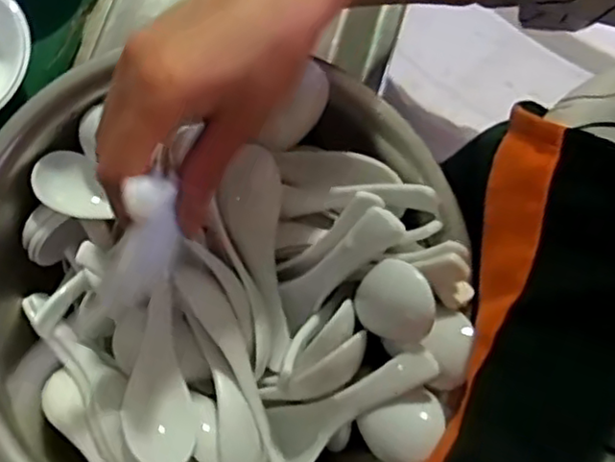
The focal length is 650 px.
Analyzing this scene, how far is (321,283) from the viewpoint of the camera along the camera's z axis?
0.336 m

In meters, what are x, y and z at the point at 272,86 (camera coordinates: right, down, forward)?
(-0.015, -0.058, 0.258)

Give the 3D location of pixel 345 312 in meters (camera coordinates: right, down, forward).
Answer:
(0.013, 0.036, 0.324)

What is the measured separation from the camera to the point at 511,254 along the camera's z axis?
0.915 ft

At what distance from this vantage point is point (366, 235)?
0.312m

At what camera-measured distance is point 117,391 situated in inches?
12.49

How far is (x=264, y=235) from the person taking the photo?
0.349m

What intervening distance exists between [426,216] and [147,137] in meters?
0.141

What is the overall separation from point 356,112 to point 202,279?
0.114m

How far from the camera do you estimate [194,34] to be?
0.239m

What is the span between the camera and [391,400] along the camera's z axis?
1.023 ft

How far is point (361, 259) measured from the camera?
32.3cm

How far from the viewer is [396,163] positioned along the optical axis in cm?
34.0

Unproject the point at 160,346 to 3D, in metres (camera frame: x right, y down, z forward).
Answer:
(-0.077, 0.058, 0.330)
